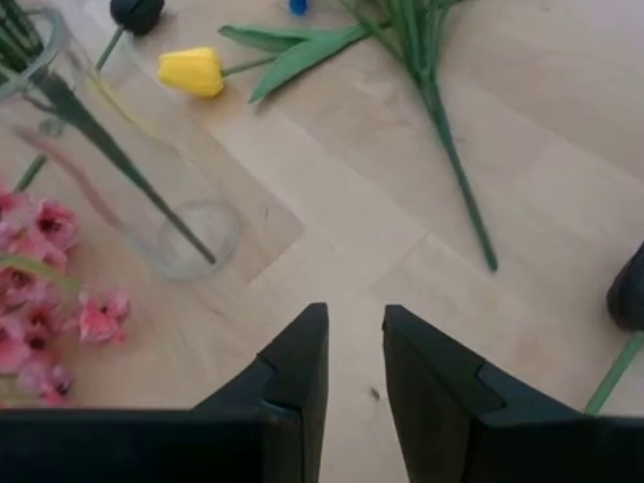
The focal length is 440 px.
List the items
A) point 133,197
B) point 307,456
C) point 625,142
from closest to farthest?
point 307,456 < point 625,142 < point 133,197

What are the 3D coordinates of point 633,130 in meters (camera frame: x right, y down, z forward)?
(0.175, -0.062, 0.244)

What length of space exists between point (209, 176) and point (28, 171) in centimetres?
15.2

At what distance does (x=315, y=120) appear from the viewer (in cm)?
29.3

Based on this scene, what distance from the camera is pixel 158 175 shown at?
0.982 feet

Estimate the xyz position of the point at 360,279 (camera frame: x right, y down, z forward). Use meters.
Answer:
(0.021, 0.021, 0.237)

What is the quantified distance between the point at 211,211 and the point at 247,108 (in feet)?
0.28

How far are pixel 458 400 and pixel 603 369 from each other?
0.17 m

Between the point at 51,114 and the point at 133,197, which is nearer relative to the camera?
the point at 51,114

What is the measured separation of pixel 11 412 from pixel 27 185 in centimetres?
35.2

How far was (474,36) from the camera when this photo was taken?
29.8 centimetres

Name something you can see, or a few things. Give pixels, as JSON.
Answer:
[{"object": "clear vase", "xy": [99, 169]}]

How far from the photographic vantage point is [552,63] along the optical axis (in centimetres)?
27.5

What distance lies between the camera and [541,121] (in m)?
0.26

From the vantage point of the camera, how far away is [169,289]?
10.14 inches

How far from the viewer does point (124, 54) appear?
1.209ft

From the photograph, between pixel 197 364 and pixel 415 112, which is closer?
pixel 197 364

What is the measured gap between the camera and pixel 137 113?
1.092 ft
